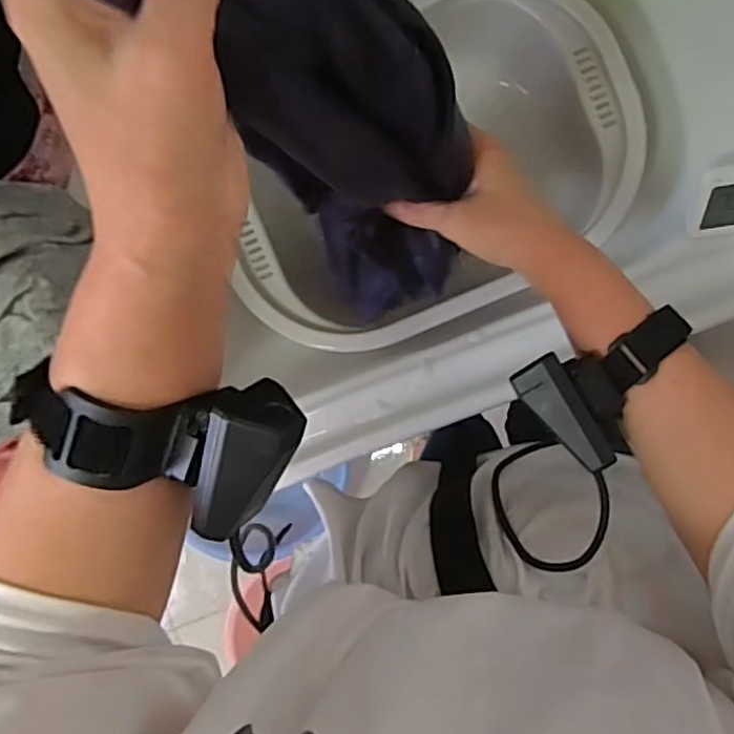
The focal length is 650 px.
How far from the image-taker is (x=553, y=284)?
358 mm

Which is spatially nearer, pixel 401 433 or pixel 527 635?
pixel 527 635

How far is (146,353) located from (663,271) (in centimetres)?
40.0

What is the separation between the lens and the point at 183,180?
0.23m

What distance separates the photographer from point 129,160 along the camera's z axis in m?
0.22

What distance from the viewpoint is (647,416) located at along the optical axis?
0.33 meters

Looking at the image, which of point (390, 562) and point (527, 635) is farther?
point (390, 562)

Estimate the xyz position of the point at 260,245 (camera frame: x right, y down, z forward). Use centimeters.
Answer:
(-8.5, -10.5, 58.1)

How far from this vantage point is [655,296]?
1.624 ft

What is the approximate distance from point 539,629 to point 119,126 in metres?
0.27

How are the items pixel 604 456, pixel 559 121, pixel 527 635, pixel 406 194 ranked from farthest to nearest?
1. pixel 559 121
2. pixel 406 194
3. pixel 604 456
4. pixel 527 635

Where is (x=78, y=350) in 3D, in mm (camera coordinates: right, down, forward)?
(-102, -6, 261)

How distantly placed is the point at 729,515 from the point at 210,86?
0.29m

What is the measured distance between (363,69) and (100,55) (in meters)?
0.10

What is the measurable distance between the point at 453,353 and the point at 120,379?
0.31m

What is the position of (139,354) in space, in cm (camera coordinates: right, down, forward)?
(-8.0, -0.5, 25.7)

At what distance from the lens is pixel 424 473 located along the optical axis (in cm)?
52.4

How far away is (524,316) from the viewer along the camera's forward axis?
519 mm

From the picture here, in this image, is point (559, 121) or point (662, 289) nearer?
point (662, 289)

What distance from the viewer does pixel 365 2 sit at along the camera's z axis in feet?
0.80

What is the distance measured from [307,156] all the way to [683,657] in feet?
0.93

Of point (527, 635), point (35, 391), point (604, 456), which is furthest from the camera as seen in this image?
point (604, 456)

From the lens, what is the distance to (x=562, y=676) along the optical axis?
26.6 centimetres
